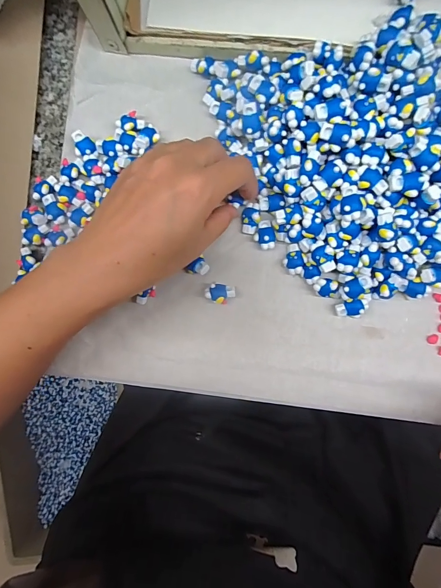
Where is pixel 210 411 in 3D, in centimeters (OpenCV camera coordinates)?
(-1.0, 12.0, 33.9)

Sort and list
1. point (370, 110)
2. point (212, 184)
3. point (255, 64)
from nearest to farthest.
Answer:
point (212, 184) < point (370, 110) < point (255, 64)

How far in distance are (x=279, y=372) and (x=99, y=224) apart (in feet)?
0.526

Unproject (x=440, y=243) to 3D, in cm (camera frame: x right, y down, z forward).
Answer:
(14.4, -3.3, 21.8)

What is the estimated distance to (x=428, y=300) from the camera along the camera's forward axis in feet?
0.790

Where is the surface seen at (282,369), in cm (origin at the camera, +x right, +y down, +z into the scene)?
(4.6, 5.6, 24.7)

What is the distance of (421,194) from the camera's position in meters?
0.214

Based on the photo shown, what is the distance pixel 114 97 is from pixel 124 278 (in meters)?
0.168

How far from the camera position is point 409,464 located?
0.315 metres

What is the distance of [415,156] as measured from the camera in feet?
0.709

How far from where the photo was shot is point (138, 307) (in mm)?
255

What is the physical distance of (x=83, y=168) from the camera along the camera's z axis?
253mm

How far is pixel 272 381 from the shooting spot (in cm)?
24.7

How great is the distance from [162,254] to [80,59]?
0.616 feet

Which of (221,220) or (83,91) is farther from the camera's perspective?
(83,91)

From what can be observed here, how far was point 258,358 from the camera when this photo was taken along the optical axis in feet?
0.814

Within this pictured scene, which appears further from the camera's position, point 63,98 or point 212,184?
point 63,98

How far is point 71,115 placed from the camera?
256 millimetres

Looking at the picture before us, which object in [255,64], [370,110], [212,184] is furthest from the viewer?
[255,64]

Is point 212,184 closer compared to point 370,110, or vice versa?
point 212,184

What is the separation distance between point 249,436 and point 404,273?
0.671ft

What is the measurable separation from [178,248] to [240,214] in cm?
7.7

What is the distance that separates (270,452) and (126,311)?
19.2 centimetres
